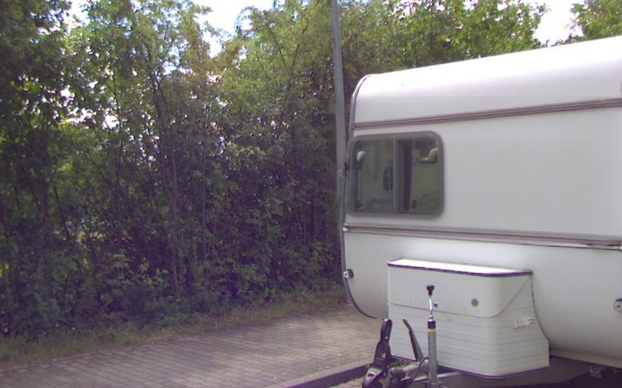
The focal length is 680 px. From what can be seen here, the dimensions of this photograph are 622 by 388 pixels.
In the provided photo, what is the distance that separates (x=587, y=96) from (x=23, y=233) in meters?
5.87

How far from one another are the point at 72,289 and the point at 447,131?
4.25 meters

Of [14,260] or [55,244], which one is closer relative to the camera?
[14,260]

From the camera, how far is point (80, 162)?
6.89m

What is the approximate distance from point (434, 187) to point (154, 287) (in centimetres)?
361

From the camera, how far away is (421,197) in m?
5.35

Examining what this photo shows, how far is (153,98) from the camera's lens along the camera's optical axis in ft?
25.2

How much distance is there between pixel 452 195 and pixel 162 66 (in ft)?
13.9

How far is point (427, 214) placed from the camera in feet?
17.2

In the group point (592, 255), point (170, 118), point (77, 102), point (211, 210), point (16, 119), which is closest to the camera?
point (592, 255)

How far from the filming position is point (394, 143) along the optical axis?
5.54 metres

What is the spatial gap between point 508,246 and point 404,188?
0.97 m

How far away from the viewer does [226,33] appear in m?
8.59

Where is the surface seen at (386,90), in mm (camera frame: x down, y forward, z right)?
(-800, 5605, 582)

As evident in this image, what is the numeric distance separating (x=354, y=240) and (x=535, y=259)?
1436 millimetres

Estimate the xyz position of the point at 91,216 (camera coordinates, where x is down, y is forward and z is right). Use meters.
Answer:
(0.28, 8.44, -2.82)

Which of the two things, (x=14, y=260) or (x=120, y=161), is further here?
(x=120, y=161)

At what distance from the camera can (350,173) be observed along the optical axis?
18.5ft

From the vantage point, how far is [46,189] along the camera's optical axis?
7707 mm

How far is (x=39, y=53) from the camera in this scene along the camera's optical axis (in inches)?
243

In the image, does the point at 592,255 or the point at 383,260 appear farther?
the point at 383,260

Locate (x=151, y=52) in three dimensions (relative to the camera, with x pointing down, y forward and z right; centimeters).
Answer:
(-155, 755, -182)

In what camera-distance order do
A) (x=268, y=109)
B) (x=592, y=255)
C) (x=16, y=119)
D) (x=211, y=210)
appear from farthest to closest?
(x=268, y=109)
(x=211, y=210)
(x=16, y=119)
(x=592, y=255)
